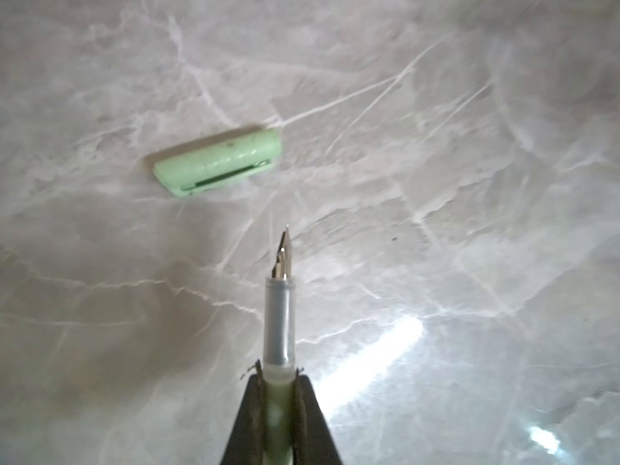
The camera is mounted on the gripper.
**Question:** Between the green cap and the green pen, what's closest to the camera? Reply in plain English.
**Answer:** The green pen, it seems.

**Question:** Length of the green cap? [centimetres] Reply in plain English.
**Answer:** I'd say 5.9 cm.

